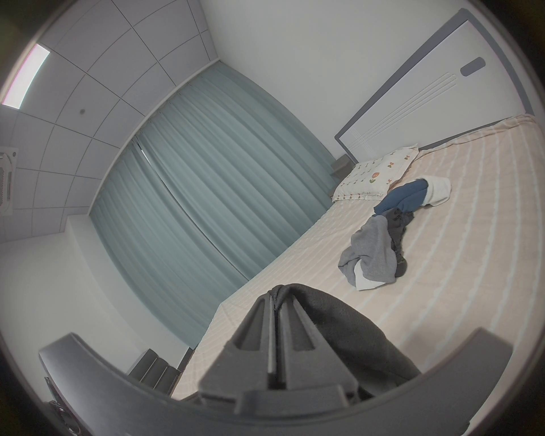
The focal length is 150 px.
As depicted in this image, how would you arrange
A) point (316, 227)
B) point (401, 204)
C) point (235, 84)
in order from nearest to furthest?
1. point (401, 204)
2. point (316, 227)
3. point (235, 84)

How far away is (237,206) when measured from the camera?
1556 mm

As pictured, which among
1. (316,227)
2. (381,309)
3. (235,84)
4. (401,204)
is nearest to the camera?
(381,309)

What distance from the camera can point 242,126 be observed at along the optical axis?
59.51 inches

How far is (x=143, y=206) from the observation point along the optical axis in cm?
151.9

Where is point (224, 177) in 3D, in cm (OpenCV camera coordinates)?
(-51.6, -44.1, 153.4)

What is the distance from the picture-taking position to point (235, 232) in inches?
61.80

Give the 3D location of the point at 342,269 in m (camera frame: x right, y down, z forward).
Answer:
(0.256, 0.186, 0.485)

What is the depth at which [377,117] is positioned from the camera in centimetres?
71.9

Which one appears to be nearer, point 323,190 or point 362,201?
point 362,201

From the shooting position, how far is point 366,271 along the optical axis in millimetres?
338

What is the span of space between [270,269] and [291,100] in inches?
66.82

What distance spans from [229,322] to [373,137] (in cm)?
164.0

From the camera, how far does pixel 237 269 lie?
159.2 cm

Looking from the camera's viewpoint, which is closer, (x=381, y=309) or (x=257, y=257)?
(x=381, y=309)

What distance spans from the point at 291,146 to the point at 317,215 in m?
0.818

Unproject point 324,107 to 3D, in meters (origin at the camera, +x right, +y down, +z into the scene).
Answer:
(0.458, -0.973, 1.063)

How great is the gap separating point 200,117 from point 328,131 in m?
1.506

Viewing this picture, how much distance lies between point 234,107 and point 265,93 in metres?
0.431

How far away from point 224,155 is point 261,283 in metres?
1.347

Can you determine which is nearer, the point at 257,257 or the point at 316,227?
the point at 316,227

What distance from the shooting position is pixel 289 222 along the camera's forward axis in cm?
158.2

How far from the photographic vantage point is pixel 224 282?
1597 mm
